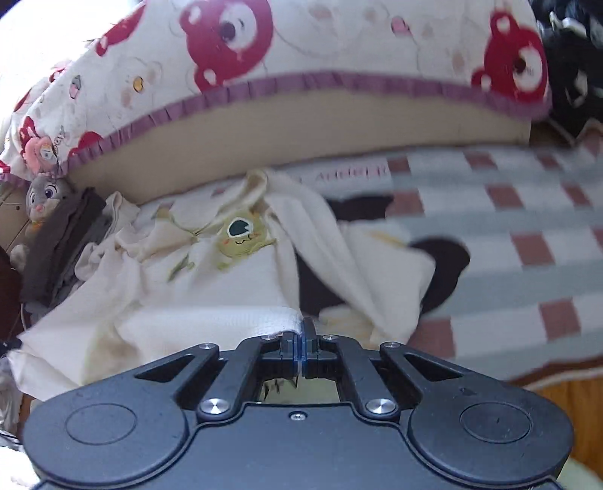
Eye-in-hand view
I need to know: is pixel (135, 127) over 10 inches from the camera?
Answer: Yes
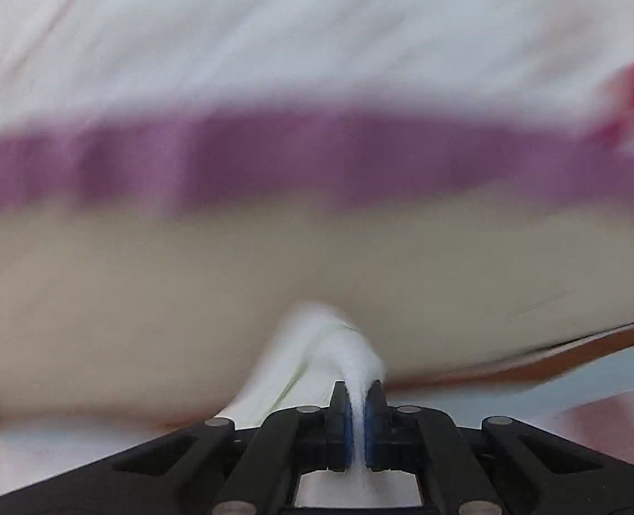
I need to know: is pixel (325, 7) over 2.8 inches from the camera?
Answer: Yes
